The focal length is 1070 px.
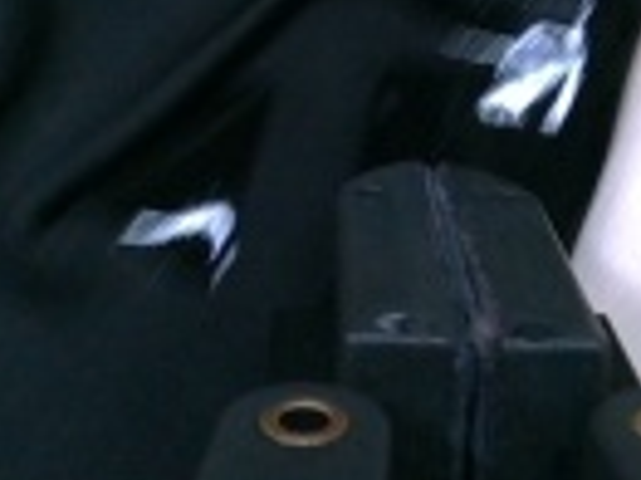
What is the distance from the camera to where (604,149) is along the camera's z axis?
131 millimetres

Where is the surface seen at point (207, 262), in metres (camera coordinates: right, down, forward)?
(-0.013, 0.002, 0.122)

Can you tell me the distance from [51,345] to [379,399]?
0.164 feet

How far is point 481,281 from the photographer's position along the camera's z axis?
8.5 cm

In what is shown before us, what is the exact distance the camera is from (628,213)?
128 mm

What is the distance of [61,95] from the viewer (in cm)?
13.4

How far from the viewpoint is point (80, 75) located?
5.33 inches

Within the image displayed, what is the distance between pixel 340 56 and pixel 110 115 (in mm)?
31

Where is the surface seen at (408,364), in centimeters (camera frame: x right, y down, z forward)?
(0.6, 0.9, 7.7)

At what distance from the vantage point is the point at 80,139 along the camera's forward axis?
0.127 meters

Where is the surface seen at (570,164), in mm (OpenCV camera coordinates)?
(31, -9, 130)

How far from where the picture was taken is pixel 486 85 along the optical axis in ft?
0.445

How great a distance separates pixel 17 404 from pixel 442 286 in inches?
1.99

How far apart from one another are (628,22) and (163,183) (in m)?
0.064

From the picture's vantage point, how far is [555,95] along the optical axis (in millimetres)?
134

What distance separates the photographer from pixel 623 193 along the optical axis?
0.128 m
